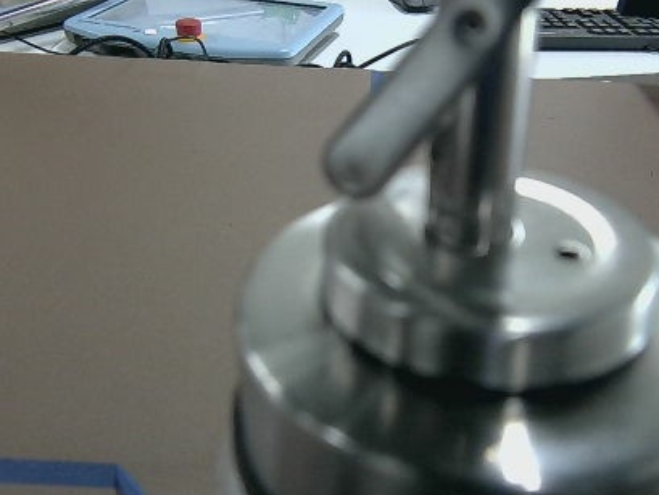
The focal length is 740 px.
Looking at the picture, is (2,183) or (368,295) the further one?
(2,183)

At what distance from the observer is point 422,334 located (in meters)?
0.123

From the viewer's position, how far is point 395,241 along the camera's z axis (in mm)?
138

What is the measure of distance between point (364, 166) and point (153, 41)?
2.539ft

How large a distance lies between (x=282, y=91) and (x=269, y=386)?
0.442m

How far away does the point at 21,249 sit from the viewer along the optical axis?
373 millimetres

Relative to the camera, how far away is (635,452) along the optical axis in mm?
117

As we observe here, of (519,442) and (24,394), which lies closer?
(519,442)

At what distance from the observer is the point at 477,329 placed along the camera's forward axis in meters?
0.120

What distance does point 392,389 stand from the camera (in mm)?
126

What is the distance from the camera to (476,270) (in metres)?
0.130

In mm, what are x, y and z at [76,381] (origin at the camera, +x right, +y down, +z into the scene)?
(-99, 52, 300)

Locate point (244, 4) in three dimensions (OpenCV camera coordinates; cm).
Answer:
(-11.5, -32.8, 99.2)

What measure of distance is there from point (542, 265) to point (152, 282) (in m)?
0.253

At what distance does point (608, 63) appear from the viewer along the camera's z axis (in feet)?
2.995

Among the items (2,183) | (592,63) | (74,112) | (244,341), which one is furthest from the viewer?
(592,63)

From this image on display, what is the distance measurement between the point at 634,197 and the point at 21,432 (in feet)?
1.125

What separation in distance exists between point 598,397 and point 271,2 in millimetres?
958

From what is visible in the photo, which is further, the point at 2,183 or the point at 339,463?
the point at 2,183

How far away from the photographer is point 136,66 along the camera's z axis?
0.581m

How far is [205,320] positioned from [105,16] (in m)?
0.705

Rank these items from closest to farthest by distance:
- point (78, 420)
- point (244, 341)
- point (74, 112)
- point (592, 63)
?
point (244, 341)
point (78, 420)
point (74, 112)
point (592, 63)

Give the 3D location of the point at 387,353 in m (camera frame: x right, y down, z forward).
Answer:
(0.010, 0.018, 0.127)
